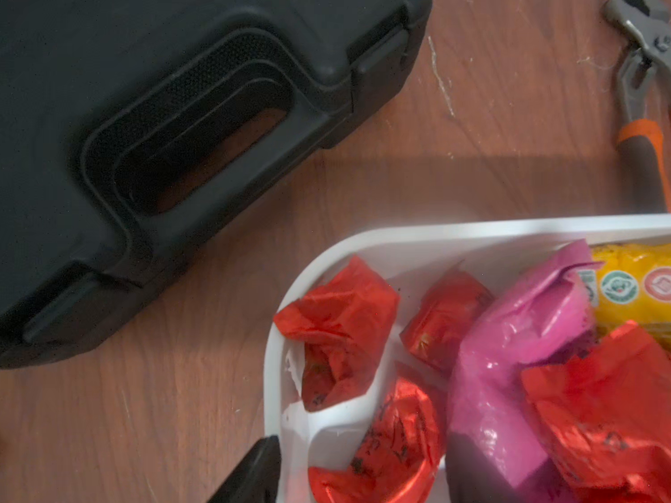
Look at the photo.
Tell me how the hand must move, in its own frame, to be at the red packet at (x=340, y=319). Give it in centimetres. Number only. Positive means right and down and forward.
(-0.9, -2.8, 2.4)
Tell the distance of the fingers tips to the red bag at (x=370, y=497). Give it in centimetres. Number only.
6.5
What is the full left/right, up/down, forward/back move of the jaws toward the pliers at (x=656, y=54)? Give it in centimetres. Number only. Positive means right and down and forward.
(20.2, -12.2, 18.8)
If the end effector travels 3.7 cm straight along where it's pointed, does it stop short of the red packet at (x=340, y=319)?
no
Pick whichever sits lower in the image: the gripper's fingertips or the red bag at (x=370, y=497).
the red bag at (x=370, y=497)
